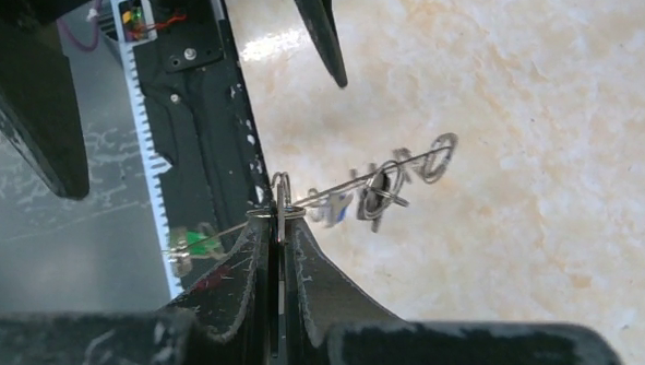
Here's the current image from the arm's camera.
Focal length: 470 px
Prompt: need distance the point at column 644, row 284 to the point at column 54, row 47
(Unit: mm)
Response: approx. 543mm

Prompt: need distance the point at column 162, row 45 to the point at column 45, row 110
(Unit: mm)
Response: approx. 408mm

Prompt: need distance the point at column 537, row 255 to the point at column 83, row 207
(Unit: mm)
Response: approx. 485mm

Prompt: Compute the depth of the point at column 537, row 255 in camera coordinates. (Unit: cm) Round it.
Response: approx. 49cm

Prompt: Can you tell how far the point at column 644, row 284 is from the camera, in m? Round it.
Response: approx. 0.48m

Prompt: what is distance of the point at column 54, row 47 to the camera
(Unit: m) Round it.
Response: approx. 0.17m

